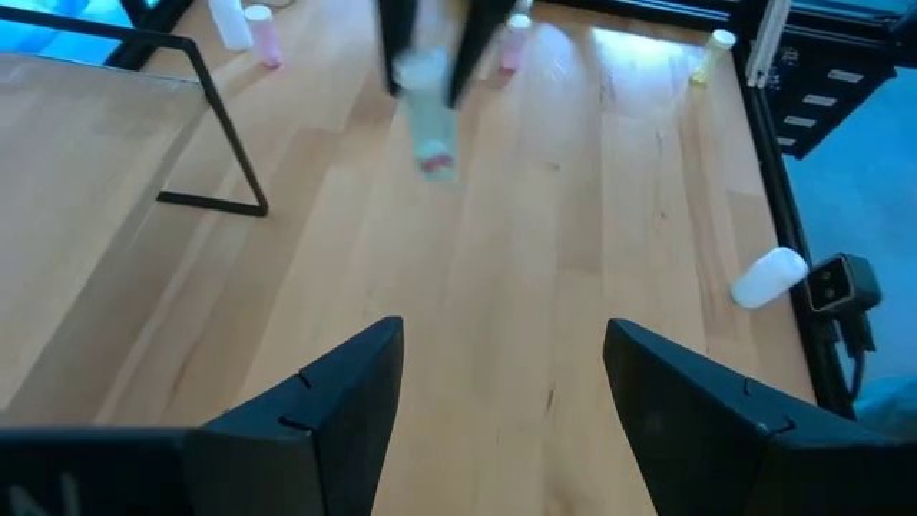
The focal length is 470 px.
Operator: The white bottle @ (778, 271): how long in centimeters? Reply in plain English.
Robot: 6.6 centimeters or so.
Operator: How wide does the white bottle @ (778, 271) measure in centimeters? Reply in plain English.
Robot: I'd say 3.5 centimeters.
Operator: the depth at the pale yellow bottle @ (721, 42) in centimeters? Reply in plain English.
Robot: It's 55.8 centimeters away.
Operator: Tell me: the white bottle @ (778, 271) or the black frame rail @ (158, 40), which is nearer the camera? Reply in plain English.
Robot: The black frame rail is closer.
